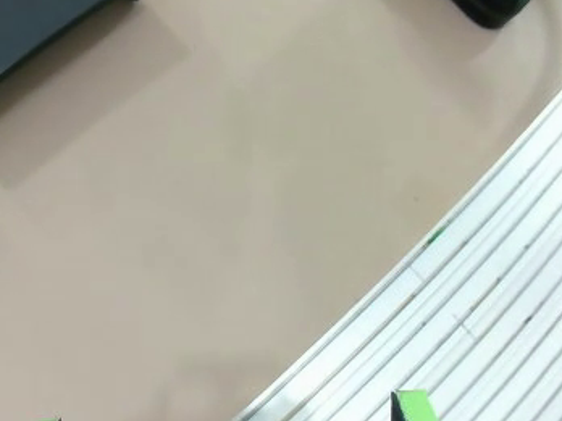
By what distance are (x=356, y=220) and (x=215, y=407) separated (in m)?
0.202

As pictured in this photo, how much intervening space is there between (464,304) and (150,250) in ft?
1.198

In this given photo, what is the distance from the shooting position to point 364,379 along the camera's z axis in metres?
0.616

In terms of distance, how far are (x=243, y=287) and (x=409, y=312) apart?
0.772 ft

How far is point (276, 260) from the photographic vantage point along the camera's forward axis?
500mm

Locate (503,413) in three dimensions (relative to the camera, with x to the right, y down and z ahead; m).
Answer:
(0.262, 0.230, 0.620)

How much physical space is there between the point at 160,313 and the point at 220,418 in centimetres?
10.1

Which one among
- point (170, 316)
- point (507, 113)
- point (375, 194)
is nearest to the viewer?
point (170, 316)

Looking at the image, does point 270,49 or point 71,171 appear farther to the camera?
point 270,49

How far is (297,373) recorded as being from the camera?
0.612 metres

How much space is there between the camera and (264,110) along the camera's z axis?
0.534m

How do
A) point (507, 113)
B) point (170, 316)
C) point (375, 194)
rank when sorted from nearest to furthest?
1. point (170, 316)
2. point (375, 194)
3. point (507, 113)

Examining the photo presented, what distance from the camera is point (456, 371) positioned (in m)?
0.627

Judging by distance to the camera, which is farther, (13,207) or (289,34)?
(289,34)

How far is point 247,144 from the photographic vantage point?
52.4cm

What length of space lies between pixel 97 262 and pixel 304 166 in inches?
7.87

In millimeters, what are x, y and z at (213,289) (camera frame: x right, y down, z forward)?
(-56, 66, 488)

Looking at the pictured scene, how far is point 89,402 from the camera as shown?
0.453 meters

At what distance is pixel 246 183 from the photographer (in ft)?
1.688

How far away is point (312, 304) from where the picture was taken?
19.40 inches

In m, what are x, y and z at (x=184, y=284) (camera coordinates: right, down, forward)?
(-0.081, 0.062, 0.486)

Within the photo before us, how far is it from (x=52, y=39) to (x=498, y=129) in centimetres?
42.7

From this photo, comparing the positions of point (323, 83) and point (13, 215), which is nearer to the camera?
point (13, 215)
